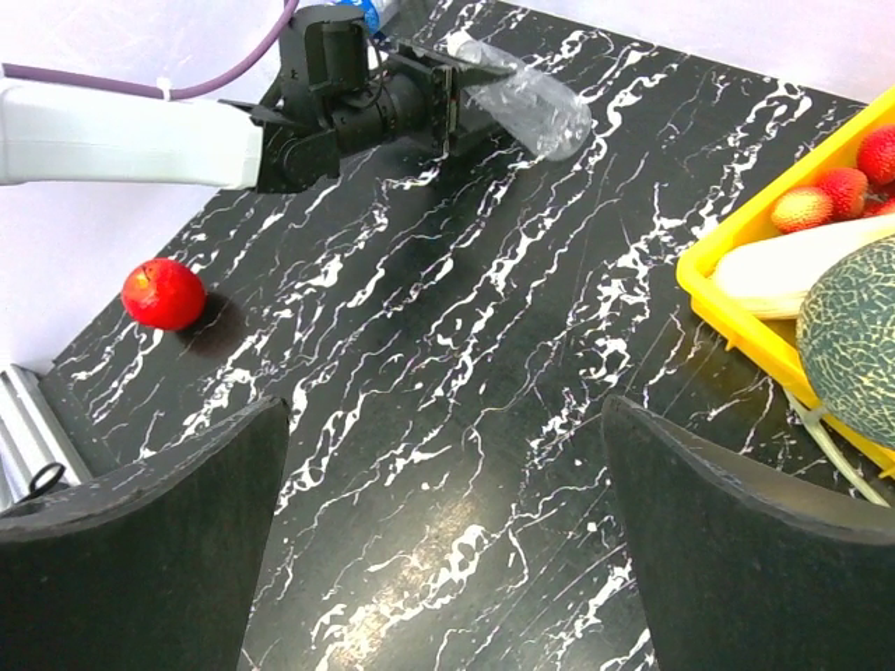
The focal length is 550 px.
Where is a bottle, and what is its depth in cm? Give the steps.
Position in the image: (539, 111)
Endpoints: (494, 117), (533, 68)
Size in the image = √((533 - 494)² + (117 - 68)²) = 63 px
Real size ≈ 6.2 cm
Depth = focal length × real size / size in the image = 550 × 6.2 / 63 = 54.1 cm
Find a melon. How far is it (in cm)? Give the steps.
Position in the image: (846, 315)
Endpoints: (845, 256), (845, 424)
Size in the image = 424 - 256 = 168 px
Real size ≈ 8.8 cm
Depth = focal length × real size / size in the image = 550 × 8.8 / 168 = 28.8 cm
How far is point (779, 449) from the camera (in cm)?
38.8
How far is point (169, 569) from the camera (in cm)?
8.6
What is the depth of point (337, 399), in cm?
51.4
